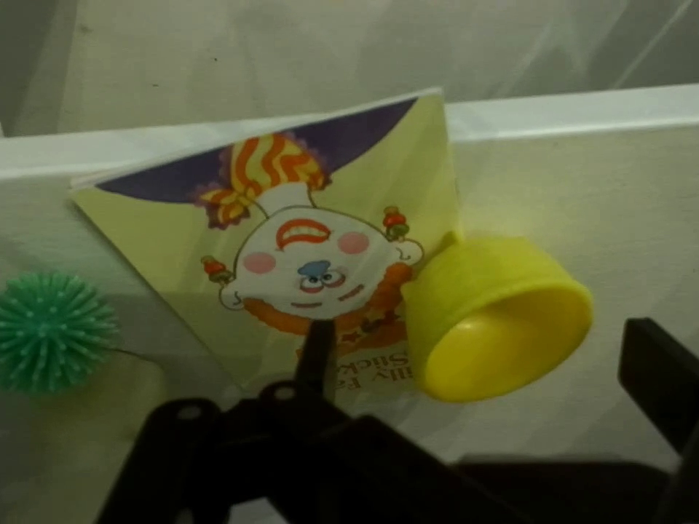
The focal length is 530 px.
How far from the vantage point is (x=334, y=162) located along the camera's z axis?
0.148 meters

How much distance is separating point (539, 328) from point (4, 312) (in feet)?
0.531

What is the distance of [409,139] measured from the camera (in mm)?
144

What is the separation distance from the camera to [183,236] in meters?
0.164

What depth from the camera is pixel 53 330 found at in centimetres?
16.3

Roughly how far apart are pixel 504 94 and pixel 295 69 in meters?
0.178

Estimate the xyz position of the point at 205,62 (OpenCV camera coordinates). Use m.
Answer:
(-0.111, -0.156, 0.426)

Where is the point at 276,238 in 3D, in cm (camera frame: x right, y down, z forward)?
(-2.3, -0.7, 16.8)

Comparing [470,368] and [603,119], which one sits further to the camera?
[470,368]

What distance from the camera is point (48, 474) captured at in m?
0.185

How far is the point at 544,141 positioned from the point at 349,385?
0.137 m

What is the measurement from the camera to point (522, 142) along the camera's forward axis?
151mm

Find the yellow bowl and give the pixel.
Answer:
(491, 313)

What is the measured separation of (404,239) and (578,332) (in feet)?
0.208

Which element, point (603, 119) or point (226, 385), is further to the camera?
point (226, 385)

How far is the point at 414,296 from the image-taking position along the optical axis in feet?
0.561

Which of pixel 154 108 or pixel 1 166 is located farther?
pixel 154 108

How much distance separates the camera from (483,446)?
0.304 metres
